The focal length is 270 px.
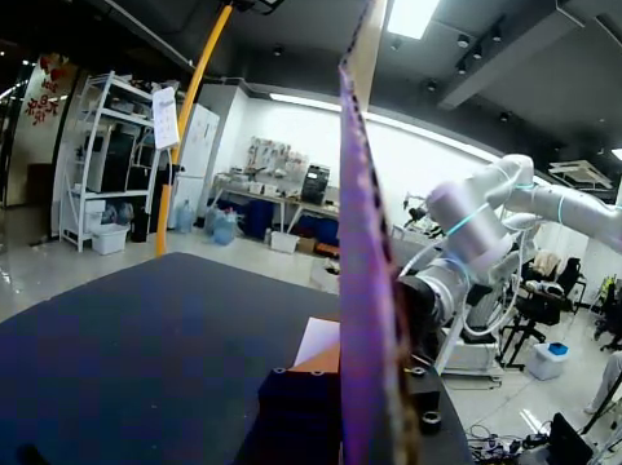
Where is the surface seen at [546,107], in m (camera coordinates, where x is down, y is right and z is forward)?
(-2.019, 3.470, 2.674)

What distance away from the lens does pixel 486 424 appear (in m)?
1.03

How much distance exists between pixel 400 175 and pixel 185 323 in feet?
15.61

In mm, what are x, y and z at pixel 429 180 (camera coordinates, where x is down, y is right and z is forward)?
(-987, 2146, 4597)

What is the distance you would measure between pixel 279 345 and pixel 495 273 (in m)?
1.79

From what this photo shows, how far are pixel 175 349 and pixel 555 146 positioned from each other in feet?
20.51

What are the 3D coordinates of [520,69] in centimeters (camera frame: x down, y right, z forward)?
(-216.3, 252.3, 222.0)

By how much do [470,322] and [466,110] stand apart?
12.952ft

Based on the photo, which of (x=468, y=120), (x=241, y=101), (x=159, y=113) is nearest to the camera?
(x=159, y=113)

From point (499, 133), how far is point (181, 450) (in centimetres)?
545.9

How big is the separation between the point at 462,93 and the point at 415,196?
2001mm

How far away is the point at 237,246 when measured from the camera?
3.86m

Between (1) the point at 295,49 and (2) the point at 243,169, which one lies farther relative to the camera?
(2) the point at 243,169

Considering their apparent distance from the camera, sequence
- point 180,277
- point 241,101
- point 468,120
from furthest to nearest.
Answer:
point 241,101 > point 468,120 > point 180,277

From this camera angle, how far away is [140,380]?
247 millimetres

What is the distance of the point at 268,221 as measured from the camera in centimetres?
451.9

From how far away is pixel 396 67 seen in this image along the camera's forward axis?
3.66m

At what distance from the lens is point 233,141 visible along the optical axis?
4827 millimetres

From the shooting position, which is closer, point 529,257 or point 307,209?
point 529,257

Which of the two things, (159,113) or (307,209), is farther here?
(307,209)

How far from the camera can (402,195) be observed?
4652 millimetres

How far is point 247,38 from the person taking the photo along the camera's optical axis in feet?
12.15

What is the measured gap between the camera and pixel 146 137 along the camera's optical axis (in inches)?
122.49
